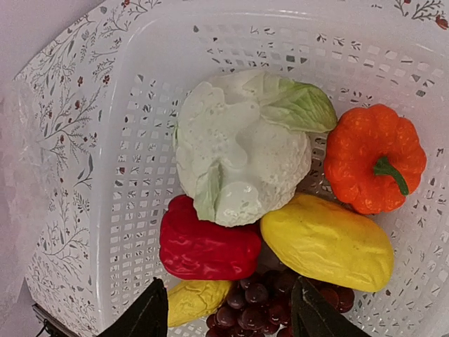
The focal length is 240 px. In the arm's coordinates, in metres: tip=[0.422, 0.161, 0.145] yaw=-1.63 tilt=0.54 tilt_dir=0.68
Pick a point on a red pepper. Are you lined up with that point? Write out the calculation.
Red pepper: at (200, 249)
Where the gripper would land: (270, 231)
Error right in the picture ≈ -0.051 m
Error up in the picture ≈ -0.015 m
Picture right, in the arm's axes = (cos(yaw), sin(yaw)) = (cos(-1.63), sin(-1.63)) = (-0.059, -0.998)
Picture up, in the arm's axes = (-sin(yaw), cos(yaw)) = (0.998, -0.059)
Move = error right × picture right + error up × picture up = -0.051 × (-0.059, -0.998) + (-0.015) × (0.998, -0.059) = (-0.012, 0.052) m
Target = tip + move = (0.422, 0.161) + (-0.012, 0.052) = (0.410, 0.213) m
Length of the move = √((-0.012)² + 0.052²) = 0.053 m
Lined up (within 0.02 m)? 0.053 ≥ 0.02, so no
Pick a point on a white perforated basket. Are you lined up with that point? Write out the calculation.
White perforated basket: at (326, 36)
Where the gripper would land: (270, 231)
Error right in the picture ≈ 0.046 m
Error up in the picture ≈ 0.128 m
Picture right, in the arm's axes = (cos(yaw), sin(yaw)) = (cos(-1.63), sin(-1.63)) = (-0.059, -0.998)
Picture up, in the arm's axes = (-sin(yaw), cos(yaw)) = (0.998, -0.059)
Move = error right × picture right + error up × picture up = 0.046 × (-0.059, -0.998) + 0.128 × (0.998, -0.059) = (0.125, -0.053) m
Target = tip + move = (0.422, 0.161) + (0.125, -0.053) = (0.547, 0.108) m
Length of the move = √(0.125² + (-0.053)²) = 0.136 m
Lined up (within 0.02 m)? 0.136 ≥ 0.02, so no
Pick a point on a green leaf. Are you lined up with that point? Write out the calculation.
Green leaf: at (209, 182)
Where the gripper would land: (270, 231)
Error right in the picture ≈ -0.031 m
Error up in the picture ≈ 0.040 m
Picture right, in the arm's axes = (cos(yaw), sin(yaw)) = (cos(-1.63), sin(-1.63)) = (-0.059, -0.998)
Picture up, in the arm's axes = (-sin(yaw), cos(yaw)) = (0.998, -0.059)
Move = error right × picture right + error up × picture up = -0.031 × (-0.059, -0.998) + 0.040 × (0.998, -0.059) = (0.042, 0.029) m
Target = tip + move = (0.422, 0.161) + (0.042, 0.029) = (0.464, 0.190) m
Length of the move = √(0.042² + 0.029²) = 0.051 m
Lined up (within 0.02 m)? 0.051 ≥ 0.02, so no
